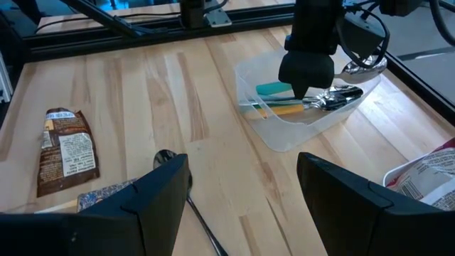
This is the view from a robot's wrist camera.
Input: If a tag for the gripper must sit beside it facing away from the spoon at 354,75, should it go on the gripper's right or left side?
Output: left
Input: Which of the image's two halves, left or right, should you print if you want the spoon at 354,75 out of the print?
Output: left
